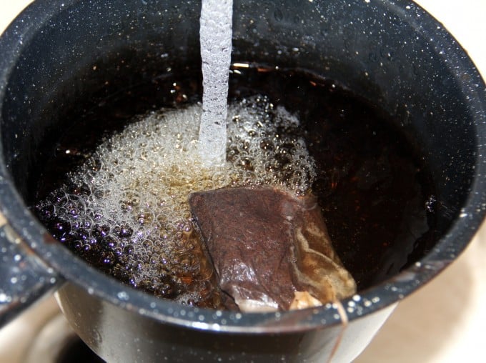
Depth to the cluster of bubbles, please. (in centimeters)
36.2 cm
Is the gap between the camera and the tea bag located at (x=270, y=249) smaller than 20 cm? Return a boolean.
false
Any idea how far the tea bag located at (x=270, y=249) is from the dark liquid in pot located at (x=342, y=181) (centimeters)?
5.8 cm
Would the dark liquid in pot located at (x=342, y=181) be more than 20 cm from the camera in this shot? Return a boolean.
true
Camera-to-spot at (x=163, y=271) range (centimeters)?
33.4 cm
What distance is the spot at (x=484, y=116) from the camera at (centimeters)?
31.1 cm
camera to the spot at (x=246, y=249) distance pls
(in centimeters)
32.0 cm
